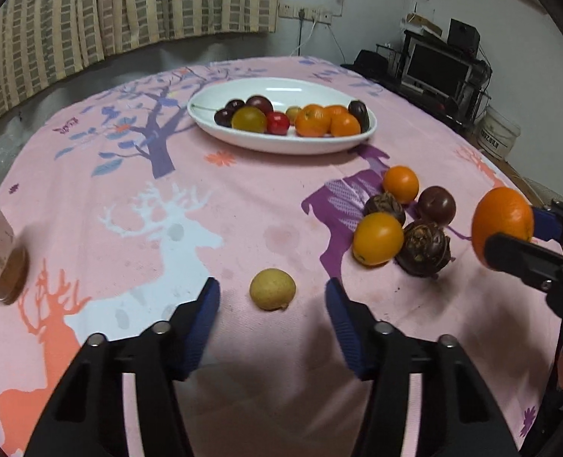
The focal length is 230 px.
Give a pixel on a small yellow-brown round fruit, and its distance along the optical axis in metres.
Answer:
(272, 289), 0.128 metres

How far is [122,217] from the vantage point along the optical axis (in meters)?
0.168

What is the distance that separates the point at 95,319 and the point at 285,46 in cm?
133.3

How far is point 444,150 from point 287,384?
0.408 metres

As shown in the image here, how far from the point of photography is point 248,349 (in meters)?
0.119

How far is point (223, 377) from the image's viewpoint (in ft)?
0.347

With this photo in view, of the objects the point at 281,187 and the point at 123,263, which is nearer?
the point at 123,263

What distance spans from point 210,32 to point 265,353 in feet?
3.674

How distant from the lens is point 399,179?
19.6 cm

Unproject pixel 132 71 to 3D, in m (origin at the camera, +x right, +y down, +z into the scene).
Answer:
(-0.652, -0.696, 0.692)

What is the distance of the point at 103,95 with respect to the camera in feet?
1.279

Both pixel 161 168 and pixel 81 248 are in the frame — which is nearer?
pixel 81 248

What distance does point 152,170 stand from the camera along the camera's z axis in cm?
20.9

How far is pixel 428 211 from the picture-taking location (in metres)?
0.184

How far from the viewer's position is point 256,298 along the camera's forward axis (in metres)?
0.130

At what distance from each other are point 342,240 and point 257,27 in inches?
41.58

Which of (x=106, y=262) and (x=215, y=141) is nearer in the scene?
(x=106, y=262)

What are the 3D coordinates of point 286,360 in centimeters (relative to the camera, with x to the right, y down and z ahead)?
(0.3, 7.4, 11.6)
